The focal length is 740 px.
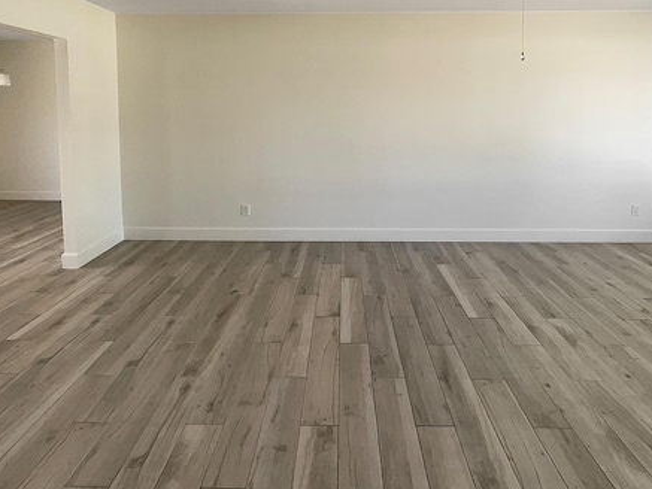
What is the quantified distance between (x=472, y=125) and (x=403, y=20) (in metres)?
1.29

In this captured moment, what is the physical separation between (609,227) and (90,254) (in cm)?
535

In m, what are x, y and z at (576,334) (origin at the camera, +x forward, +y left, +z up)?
(4.66, -1.60, -0.58)

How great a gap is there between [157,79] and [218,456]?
5696 millimetres

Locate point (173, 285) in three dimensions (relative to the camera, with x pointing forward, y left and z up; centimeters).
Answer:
(598, 124, -34)

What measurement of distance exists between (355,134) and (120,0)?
2.63m

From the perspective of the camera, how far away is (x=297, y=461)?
9.60ft

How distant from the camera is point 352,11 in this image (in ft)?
24.7

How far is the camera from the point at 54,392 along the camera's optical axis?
3675mm

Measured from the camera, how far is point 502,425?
10.8 ft

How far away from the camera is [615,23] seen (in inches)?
299

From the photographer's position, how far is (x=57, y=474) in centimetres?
281

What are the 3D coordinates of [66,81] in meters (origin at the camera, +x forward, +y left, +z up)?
(6.56, 2.28, 1.43)

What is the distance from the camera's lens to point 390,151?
787 cm

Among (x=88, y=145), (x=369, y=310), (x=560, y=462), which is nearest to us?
(x=560, y=462)

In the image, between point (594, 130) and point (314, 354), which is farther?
point (594, 130)

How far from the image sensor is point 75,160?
6.67m

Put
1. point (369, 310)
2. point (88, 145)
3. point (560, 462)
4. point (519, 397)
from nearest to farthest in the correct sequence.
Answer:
1. point (560, 462)
2. point (519, 397)
3. point (369, 310)
4. point (88, 145)

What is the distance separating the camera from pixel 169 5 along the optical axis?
7.07 m

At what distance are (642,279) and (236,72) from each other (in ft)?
14.7

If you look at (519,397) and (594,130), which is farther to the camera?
(594,130)

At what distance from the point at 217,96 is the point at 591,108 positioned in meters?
3.90
